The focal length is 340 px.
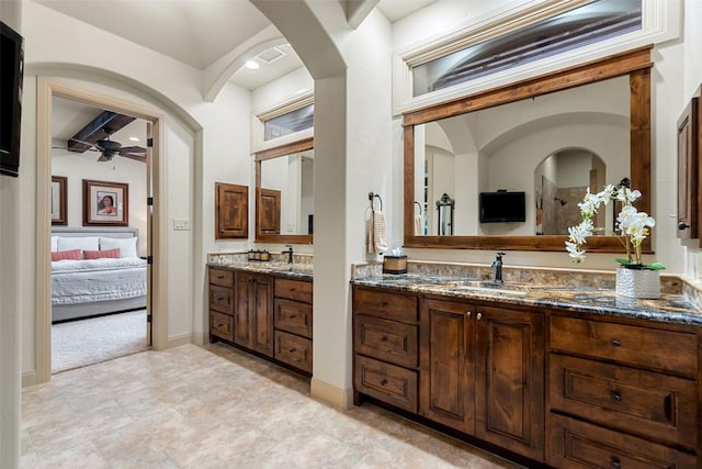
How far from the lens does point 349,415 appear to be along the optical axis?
7.44 feet

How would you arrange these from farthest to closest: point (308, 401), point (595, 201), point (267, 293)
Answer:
point (267, 293) → point (308, 401) → point (595, 201)

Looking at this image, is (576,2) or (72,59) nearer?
(576,2)

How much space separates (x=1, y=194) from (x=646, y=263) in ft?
8.80

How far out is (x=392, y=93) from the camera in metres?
2.83

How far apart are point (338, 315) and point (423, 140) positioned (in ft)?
4.98

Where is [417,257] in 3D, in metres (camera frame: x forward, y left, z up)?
(2.75, -0.53, -0.18)

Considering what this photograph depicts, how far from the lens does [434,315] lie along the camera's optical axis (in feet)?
6.55

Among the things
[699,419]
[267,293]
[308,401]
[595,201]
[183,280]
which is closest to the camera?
[699,419]

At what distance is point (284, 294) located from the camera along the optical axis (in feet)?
9.59

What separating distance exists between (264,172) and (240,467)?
3048mm

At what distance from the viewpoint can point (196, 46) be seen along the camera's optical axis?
326 cm

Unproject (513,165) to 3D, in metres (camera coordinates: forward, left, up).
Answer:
(2.35, -1.11, 0.47)

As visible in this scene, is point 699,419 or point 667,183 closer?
point 699,419

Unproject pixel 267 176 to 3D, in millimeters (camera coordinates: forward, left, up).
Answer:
(4062, 989, 685)

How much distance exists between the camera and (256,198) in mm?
4164

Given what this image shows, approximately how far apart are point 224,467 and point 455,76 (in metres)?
2.89

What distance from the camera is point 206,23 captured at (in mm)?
2938

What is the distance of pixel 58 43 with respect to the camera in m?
2.74

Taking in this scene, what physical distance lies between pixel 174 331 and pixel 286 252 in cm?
142

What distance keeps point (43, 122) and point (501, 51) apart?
3.53 metres

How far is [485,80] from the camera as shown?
2.39 meters
